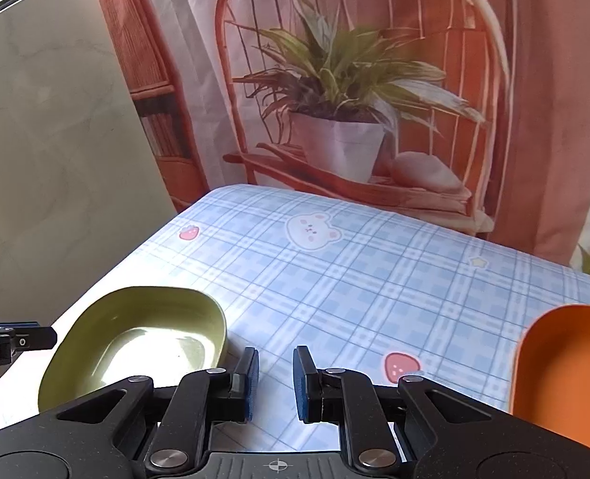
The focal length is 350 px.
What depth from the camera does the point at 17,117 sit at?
2.197 ft

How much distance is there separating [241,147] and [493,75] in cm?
43.6

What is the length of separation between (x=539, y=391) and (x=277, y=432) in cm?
17.4

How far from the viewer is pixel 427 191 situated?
0.424 metres

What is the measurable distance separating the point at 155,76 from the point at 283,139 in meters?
0.318

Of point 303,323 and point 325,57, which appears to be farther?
point 325,57

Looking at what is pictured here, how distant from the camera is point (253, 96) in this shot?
0.507m

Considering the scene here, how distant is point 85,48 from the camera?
689 mm

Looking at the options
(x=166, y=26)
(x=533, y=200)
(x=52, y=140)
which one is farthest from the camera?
(x=52, y=140)

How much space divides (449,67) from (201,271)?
0.328 meters

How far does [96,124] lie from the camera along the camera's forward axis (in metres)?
0.804

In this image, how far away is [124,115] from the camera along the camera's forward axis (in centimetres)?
83.3

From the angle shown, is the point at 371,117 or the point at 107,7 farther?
the point at 107,7

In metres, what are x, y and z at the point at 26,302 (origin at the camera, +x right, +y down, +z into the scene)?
(-0.855, 0.182, 0.885)

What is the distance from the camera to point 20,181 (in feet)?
2.444

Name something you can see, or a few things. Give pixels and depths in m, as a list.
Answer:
- checked table [338,272]: 0.303 m

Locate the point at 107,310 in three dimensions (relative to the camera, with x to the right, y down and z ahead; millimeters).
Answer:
(-162, 60, 272)

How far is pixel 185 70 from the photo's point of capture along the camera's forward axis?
1.841 feet
